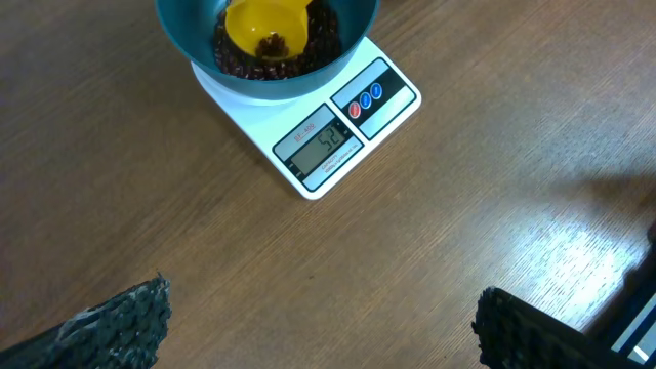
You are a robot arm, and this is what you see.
Teleop check — nudging the hand 15 inches forward, would it still be short of the scale at (338,138)? Answer yes or no.
no
Gripper aimed at the scale at (338,138), within 0.69 inches? Answer yes or no.
no
